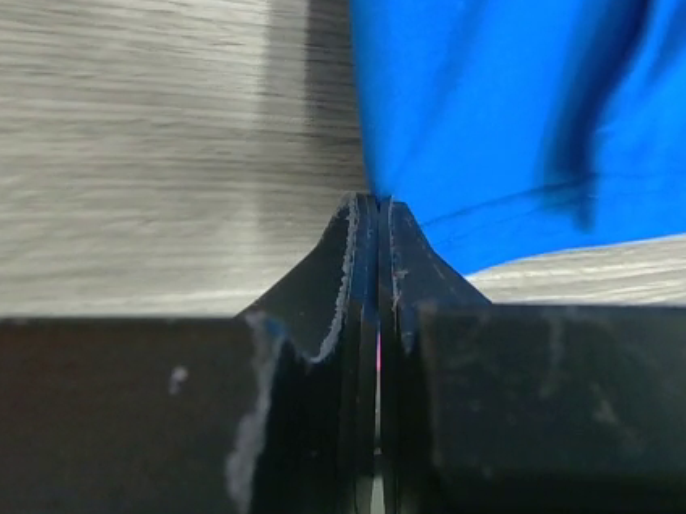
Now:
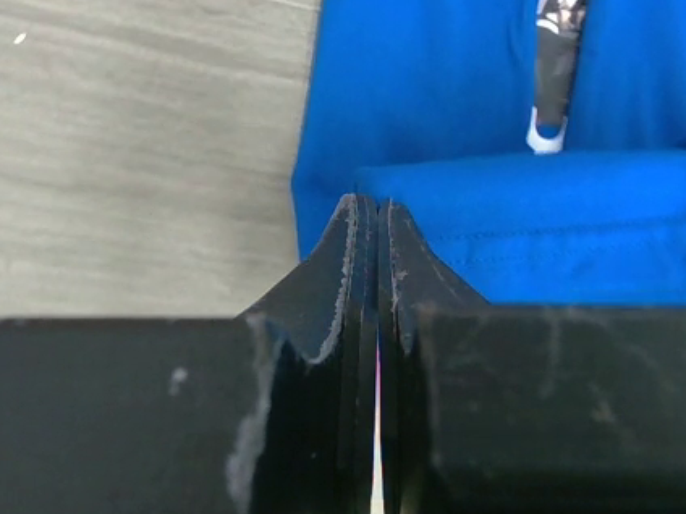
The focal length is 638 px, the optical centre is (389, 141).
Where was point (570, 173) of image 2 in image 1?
moved
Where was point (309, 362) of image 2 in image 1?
on the gripper
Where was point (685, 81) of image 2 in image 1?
out of view
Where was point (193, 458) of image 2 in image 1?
on the gripper
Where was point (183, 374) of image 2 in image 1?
on the gripper
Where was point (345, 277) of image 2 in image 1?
on the gripper
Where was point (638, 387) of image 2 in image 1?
on the gripper
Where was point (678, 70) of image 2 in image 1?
out of view
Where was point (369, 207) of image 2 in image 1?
on the gripper
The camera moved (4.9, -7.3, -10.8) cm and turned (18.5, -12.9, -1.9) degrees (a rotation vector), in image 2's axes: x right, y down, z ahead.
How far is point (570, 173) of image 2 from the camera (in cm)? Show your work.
In image 1: it moved, so can't triangulate
Estimated depth ≈ 18.5 cm
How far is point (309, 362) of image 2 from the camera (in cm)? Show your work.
In image 1: it moves with the camera, so can't triangulate
Estimated depth ≈ 4.2 cm
